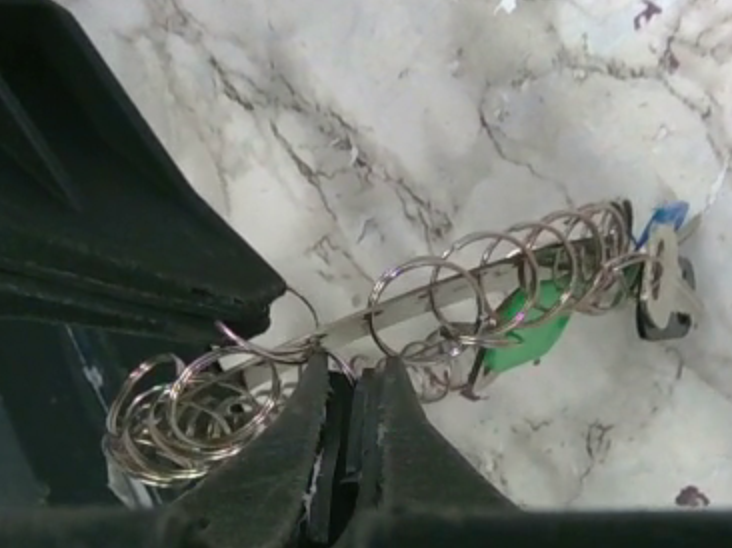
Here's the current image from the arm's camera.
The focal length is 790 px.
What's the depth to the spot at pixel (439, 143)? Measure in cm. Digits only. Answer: 27.4
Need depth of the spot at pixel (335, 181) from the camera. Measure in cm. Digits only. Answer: 29.6
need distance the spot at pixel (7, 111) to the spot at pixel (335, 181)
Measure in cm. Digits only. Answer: 16.4
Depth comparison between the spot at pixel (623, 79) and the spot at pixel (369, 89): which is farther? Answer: spot at pixel (369, 89)
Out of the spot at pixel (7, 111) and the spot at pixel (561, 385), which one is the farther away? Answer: spot at pixel (561, 385)
